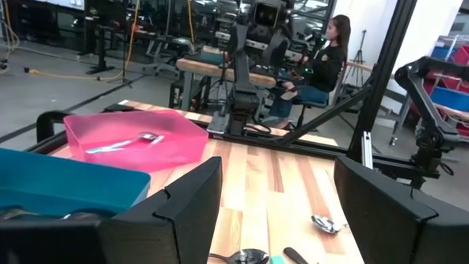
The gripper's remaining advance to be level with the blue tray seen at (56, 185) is 24.6cm.
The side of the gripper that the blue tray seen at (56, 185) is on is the left.
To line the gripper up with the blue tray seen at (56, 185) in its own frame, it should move 32.5cm to the left and 17.4cm down.
